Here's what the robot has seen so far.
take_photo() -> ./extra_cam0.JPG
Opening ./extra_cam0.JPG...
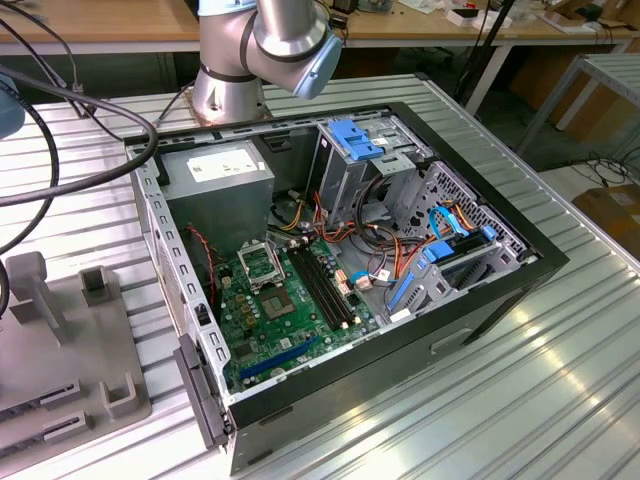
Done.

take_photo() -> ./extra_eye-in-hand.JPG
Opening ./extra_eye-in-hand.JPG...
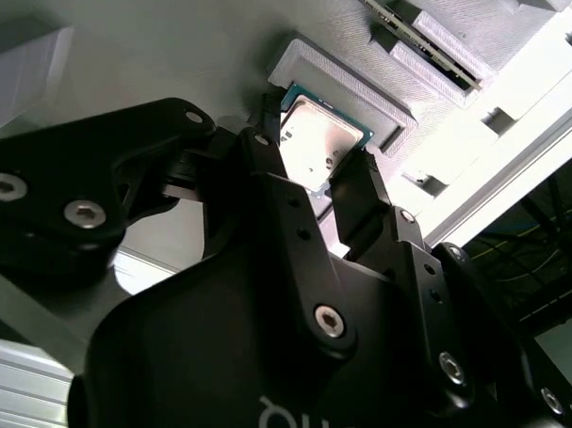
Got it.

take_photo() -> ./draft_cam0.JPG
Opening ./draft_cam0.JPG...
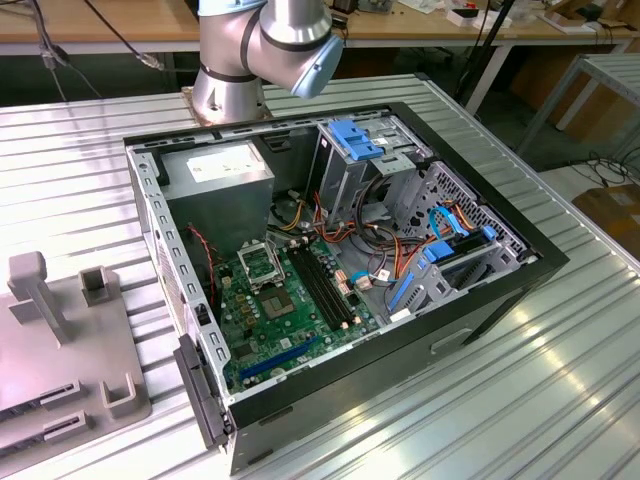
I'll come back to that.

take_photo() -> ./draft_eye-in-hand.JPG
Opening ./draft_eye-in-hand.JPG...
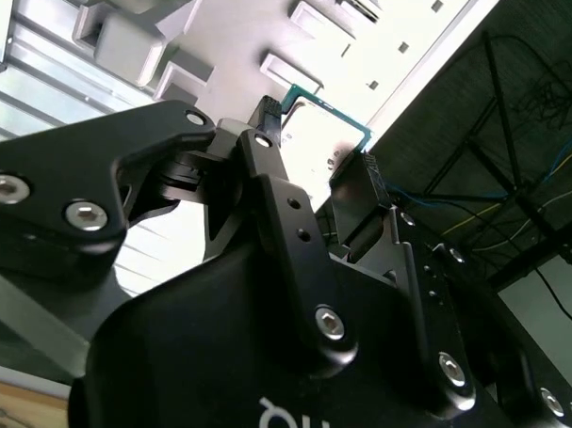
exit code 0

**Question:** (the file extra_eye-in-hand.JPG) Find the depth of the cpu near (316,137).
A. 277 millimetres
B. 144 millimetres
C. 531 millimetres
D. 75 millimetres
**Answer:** B.

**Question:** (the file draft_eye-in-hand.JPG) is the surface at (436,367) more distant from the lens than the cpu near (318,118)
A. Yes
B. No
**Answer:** B.

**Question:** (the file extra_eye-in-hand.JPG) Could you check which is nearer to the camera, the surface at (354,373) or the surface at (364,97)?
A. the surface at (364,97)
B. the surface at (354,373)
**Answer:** B.

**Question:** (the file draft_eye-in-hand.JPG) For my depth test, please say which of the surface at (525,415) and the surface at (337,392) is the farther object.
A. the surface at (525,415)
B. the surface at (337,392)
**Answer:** A.

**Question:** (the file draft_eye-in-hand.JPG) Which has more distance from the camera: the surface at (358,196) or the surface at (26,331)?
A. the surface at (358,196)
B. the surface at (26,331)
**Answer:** A.

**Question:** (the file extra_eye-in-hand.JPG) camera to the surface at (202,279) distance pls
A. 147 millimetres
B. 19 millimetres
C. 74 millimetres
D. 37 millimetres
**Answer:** C.

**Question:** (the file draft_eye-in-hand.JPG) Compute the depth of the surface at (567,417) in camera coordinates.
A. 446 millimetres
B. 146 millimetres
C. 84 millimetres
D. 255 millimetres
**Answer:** C.

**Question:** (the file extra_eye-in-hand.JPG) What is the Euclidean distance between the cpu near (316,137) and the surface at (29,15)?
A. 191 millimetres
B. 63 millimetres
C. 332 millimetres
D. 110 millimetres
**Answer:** D.

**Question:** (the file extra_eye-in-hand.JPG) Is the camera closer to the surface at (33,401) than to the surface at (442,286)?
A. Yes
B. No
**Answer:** B.

